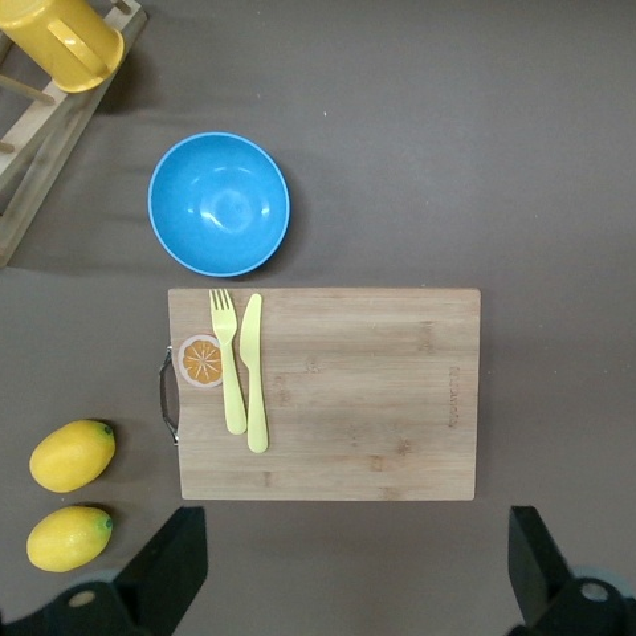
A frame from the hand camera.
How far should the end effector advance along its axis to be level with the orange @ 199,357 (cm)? 38.0 cm
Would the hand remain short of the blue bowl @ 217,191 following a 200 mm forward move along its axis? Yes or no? yes
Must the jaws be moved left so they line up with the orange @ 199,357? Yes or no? yes
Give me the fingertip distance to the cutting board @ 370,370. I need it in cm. 38.7 cm
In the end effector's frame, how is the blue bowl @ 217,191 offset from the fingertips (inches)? 6.5 in left, 6.4 in up, 14.4 in forward
